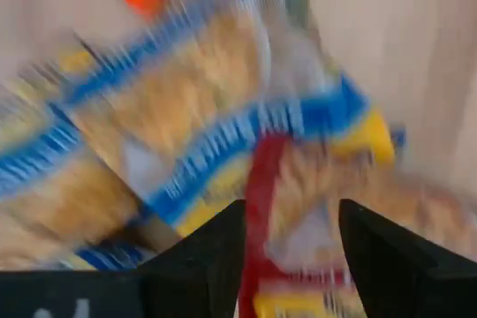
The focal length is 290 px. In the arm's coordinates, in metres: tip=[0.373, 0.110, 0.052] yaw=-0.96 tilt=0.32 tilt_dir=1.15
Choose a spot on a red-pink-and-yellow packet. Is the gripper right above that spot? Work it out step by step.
Red-pink-and-yellow packet: pixel (317, 220)
Spot straight below the gripper: (299, 197)
Error right in the image: about 0.008 m
Error up in the image: about -0.011 m
Image right, in the arm's axes = (cos(yaw), sin(yaw)) = (cos(-0.96), sin(-0.96)) = (0.574, -0.819)
Image up, in the arm's axes = (-sin(yaw), cos(yaw)) = (0.819, 0.574)
Move = error right * image right + error up * image up = 0.008 * (0.574, -0.819) + (-0.011) * (0.819, 0.574) = (-0.004, -0.013) m
New position = tip + move = (0.373, 0.110) + (-0.004, -0.013) = (0.369, 0.097) m
Distance to move = sqrt((-0.004)^2 + (-0.013)^2) = 0.014 m
Lined up (within 0.02 m)? 0.014 < 0.02, so yes
